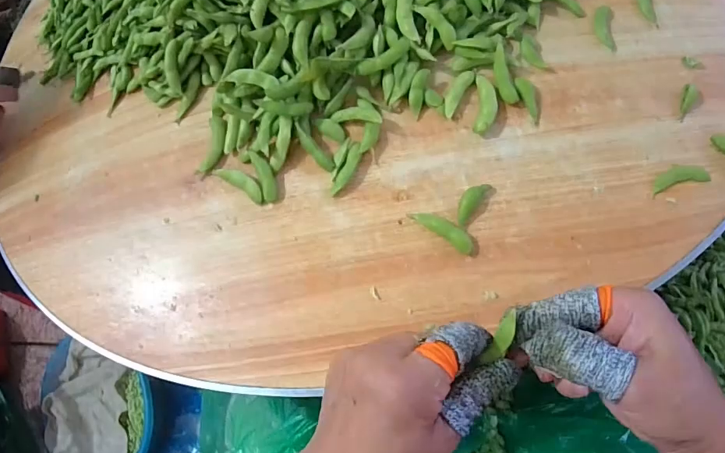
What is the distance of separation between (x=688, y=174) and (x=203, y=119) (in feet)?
1.371

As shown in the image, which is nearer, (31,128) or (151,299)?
(151,299)

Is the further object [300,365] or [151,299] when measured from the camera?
[151,299]

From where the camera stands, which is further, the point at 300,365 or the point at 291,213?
the point at 291,213

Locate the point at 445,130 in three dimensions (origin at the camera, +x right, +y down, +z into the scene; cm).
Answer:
(6.3, -7.4, 36.2)

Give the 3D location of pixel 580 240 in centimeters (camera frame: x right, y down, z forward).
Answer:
(15.0, 0.7, 30.8)

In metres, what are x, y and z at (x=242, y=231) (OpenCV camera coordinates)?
(-0.095, 0.003, 0.373)

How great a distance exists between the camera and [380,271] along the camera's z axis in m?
0.334

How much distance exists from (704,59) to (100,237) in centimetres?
58.3

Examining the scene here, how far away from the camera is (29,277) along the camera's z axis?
42.1 centimetres

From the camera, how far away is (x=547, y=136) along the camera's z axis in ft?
1.123

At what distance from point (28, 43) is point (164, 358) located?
635 mm

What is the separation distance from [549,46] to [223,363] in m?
0.371

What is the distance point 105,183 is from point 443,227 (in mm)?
333

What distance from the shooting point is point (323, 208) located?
1.192 feet

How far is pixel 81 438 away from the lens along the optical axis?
98.4 cm

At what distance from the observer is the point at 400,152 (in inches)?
14.35

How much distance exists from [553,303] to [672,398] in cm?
7.6

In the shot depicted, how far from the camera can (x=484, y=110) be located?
0.352 meters

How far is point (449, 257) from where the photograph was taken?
32.6 centimetres

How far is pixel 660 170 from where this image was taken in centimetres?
31.2
